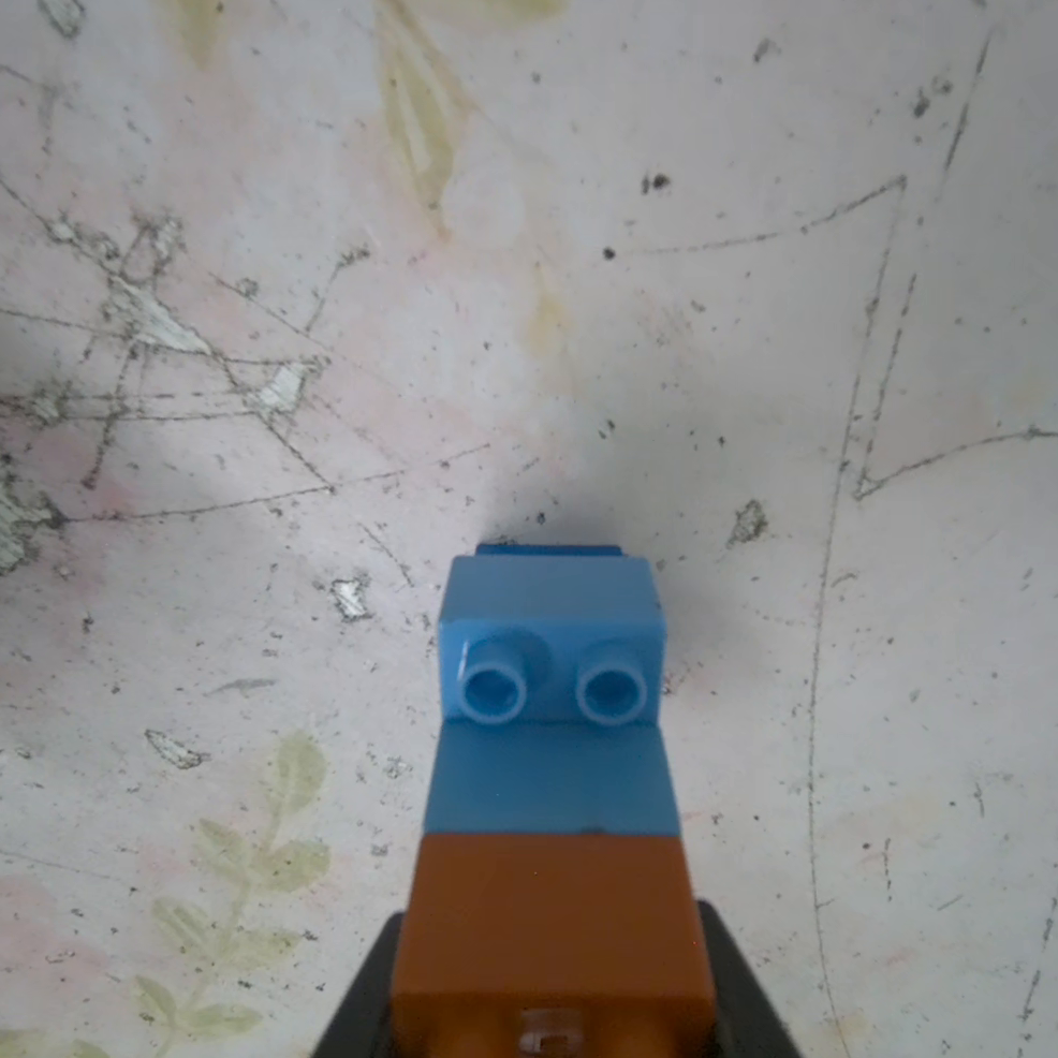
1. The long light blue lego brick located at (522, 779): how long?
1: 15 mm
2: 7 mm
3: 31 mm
3
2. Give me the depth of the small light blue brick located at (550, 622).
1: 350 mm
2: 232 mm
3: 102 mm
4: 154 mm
3
